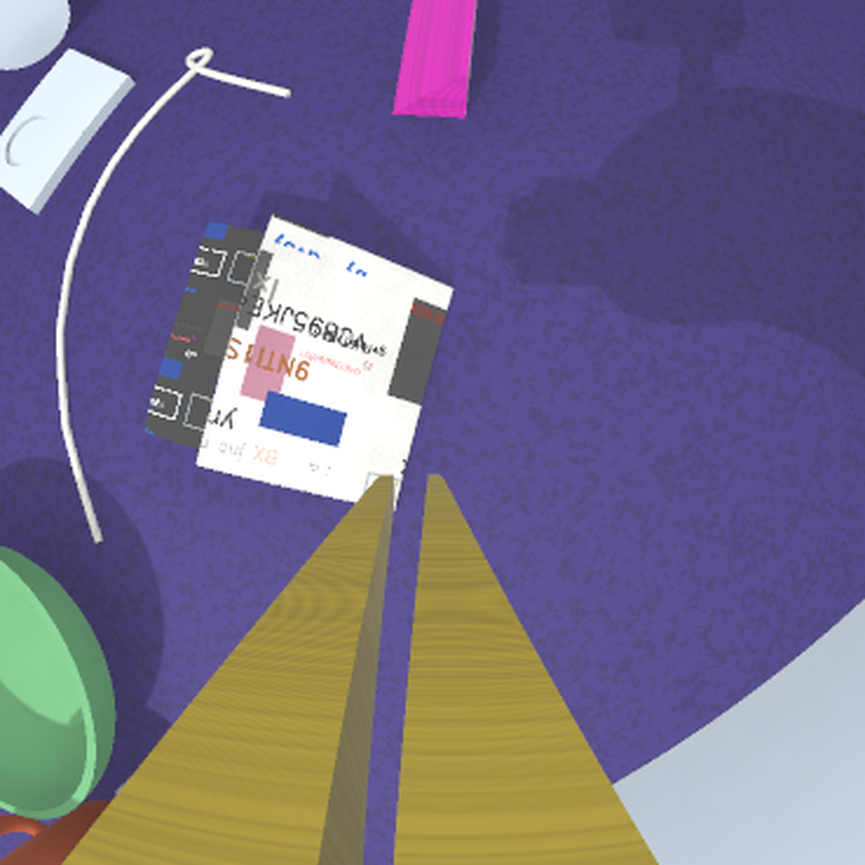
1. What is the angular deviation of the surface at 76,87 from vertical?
90 deg
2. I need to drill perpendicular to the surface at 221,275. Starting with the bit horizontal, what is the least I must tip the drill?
90 deg
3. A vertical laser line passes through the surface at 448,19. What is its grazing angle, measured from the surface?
42 deg
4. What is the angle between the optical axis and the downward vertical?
3 deg
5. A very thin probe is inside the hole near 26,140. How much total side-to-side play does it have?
3 cm
